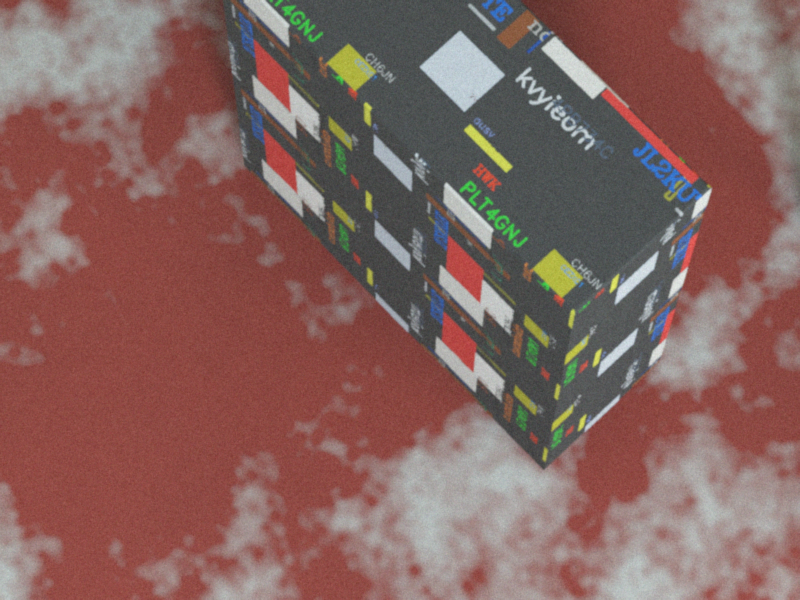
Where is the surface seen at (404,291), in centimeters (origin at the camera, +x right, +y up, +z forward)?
(0.2, 0.3, 122.3)

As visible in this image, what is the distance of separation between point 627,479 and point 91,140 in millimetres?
237

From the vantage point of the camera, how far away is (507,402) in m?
1.22

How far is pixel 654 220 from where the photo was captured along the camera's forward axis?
3.473 ft

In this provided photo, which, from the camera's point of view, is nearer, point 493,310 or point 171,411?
point 493,310

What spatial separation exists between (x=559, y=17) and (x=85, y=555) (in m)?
0.27

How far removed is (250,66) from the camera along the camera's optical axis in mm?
1157

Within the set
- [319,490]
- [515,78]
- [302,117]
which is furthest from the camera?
[319,490]

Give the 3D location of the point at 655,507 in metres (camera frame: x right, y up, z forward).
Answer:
(0.093, -0.075, 1.253)

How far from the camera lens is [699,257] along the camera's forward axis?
1279 mm

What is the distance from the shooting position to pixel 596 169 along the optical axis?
41.84 inches

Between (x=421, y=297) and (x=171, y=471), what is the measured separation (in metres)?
0.12

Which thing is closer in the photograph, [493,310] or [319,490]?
[493,310]

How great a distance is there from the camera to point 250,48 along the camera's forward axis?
1.14 metres

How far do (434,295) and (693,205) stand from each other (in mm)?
152

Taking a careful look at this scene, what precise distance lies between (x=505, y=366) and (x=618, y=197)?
135 millimetres

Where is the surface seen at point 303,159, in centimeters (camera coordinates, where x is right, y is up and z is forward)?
(-3.4, 4.9, 119.7)

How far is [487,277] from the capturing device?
1.11m

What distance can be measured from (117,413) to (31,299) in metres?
0.05

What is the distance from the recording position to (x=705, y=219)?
4.209ft

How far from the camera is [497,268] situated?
1.09 m

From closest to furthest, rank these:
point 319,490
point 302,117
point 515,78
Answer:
point 515,78, point 302,117, point 319,490
